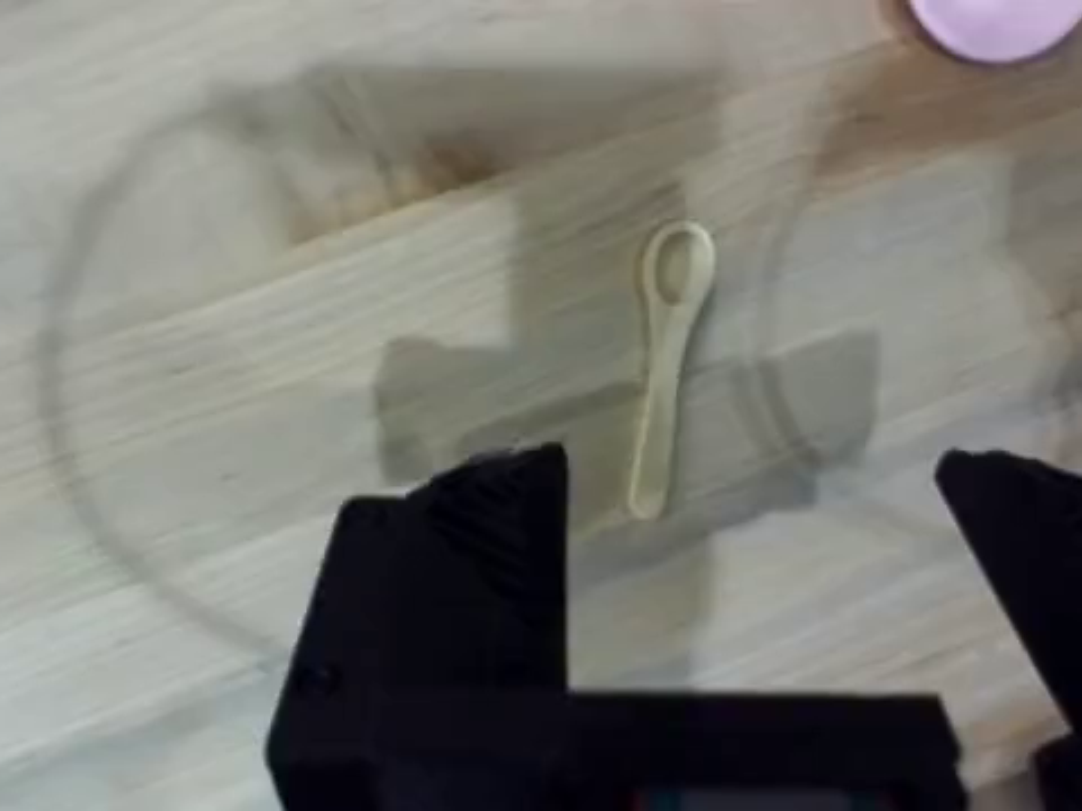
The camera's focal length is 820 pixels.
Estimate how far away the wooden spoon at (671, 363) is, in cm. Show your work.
Real span ~ 10.6 cm
Edge pixels: (665, 505), (679, 221)
Span in pixels = sqrt((679 - 665)**2 + (505 - 221)**2) = 284 px
Distance from the camera = focal length * real span / span in pixels = 820 * 10.6 / 284 = 30.6 cm
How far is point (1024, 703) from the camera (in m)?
0.37
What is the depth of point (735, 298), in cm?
30.3
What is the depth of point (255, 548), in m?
0.30
